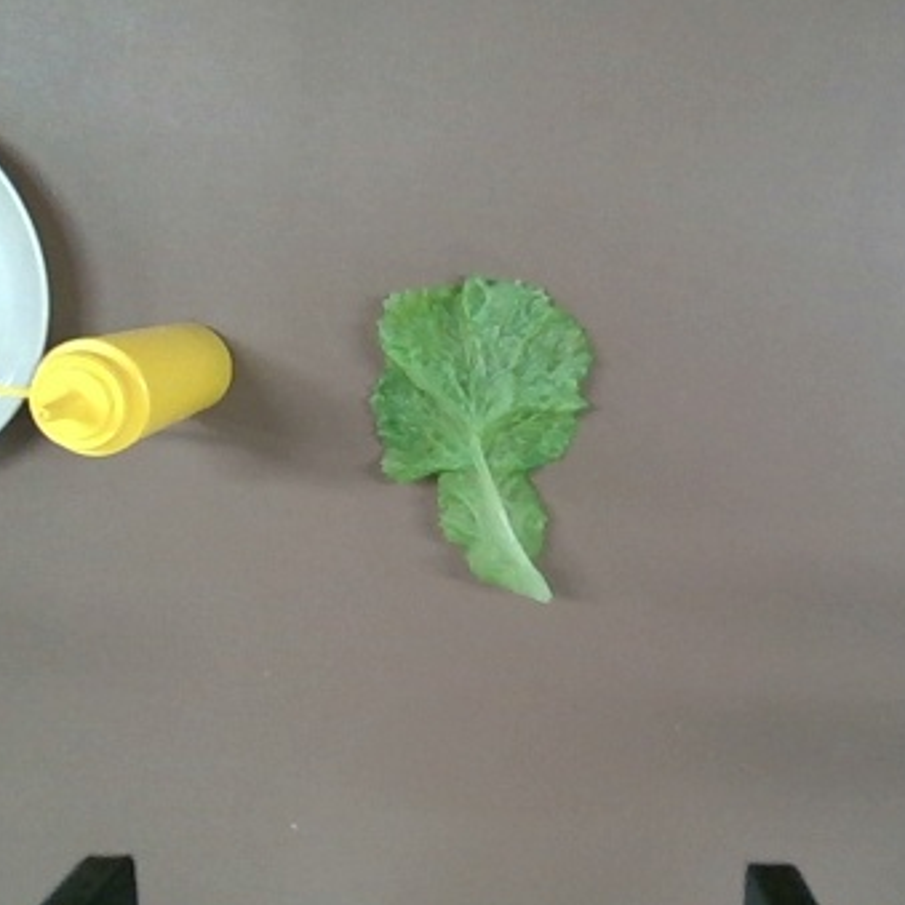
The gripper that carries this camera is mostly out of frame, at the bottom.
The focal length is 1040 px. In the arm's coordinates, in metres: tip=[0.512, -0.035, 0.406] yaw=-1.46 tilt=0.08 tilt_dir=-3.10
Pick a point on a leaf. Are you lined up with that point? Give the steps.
Leaf: at (479, 401)
Where the gripper would land: (495, 485)
Gap right in the image ≈ -0.008 m
Gap up in the image ≈ 0.044 m
Image right, in the arm's axes = (cos(yaw), sin(yaw)) = (cos(-1.46), sin(-1.46)) = (0.111, -0.994)
Image up, in the arm's axes = (-sin(yaw), cos(yaw)) = (0.994, 0.111)
Move = gap right × image right + gap up × image up = -0.008 × (0.111, -0.994) + 0.044 × (0.994, 0.111) = (0.043, 0.013) m
New position = tip + move = (0.512, -0.035) + (0.043, 0.013) = (0.555, -0.022) m
Distance to move = √(0.043² + 0.013²) = 0.045 m
Lined up (within 0.02 m)? 0.045 ≥ 0.02, so no
